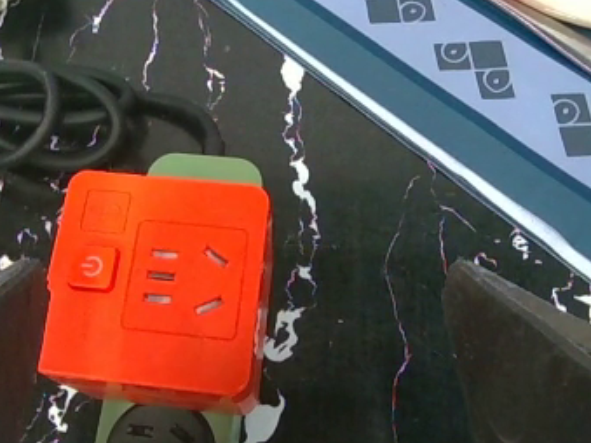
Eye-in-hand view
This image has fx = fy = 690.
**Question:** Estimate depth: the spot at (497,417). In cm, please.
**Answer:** The spot at (497,417) sits 12.2 cm from the camera.

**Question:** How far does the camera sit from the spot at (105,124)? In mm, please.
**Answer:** Measured from the camera, the spot at (105,124) is 290 mm away.

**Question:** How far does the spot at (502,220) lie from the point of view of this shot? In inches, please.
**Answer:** From the viewpoint of this photo, the spot at (502,220) is 11.3 in away.

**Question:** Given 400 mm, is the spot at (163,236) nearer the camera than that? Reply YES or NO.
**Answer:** YES.

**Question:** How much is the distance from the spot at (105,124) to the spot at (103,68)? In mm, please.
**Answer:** The real-world distance between the spot at (105,124) and the spot at (103,68) is approximately 39 mm.

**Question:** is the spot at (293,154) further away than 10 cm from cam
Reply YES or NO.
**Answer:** YES.

